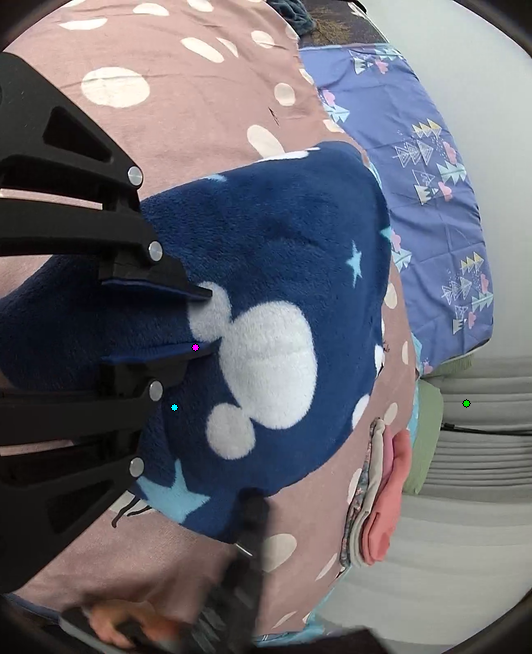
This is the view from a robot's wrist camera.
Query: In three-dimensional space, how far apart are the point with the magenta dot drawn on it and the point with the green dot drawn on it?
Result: 1480mm
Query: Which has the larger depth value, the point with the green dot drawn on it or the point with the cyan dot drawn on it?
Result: the point with the green dot drawn on it
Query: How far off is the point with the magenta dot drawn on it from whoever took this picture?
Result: 97mm
